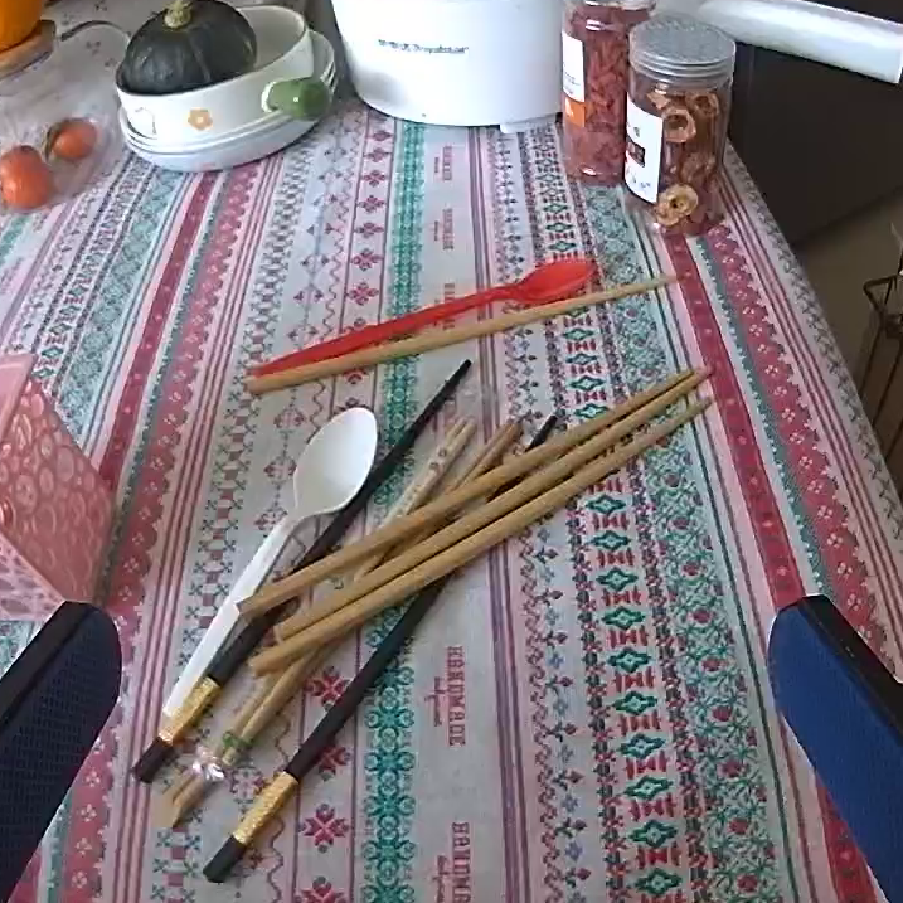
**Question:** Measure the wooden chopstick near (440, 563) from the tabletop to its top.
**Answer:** 15 millimetres.

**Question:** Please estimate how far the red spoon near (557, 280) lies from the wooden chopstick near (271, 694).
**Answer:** 263 millimetres.

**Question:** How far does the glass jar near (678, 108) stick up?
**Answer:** 119 millimetres.

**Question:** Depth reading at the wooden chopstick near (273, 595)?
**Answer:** 297 millimetres.

